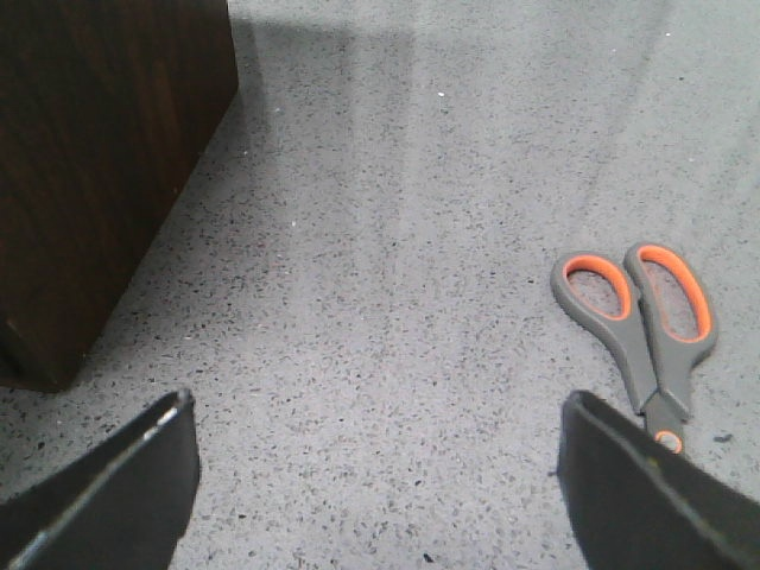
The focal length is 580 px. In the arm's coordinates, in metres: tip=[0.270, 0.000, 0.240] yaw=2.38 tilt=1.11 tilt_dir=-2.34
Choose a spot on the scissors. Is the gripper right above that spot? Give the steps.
Scissors: at (656, 359)
Going straight down, the gripper lands: below the picture
Error right in the picture ≈ 0.128 m
Error up in the picture ≈ 0.098 m
Picture right, in the arm's axes = (cos(yaw), sin(yaw)) = (cos(2.38), sin(2.38)) = (-0.724, 0.690)
Picture up, in the arm's axes = (-sin(yaw), cos(yaw)) = (-0.690, -0.724)
Move = error right × picture right + error up × picture up = 0.128 × (-0.724, 0.690) + 0.098 × (-0.690, -0.724) = (-0.160, 0.017) m
Target = tip + move = (0.270, 0.000) + (-0.160, 0.017) = (0.110, 0.017) m
Distance to move = √((-0.160)² + 0.017²) = 0.161 m
Lined up (within 0.02 m)? 0.161 ≥ 0.02, so no
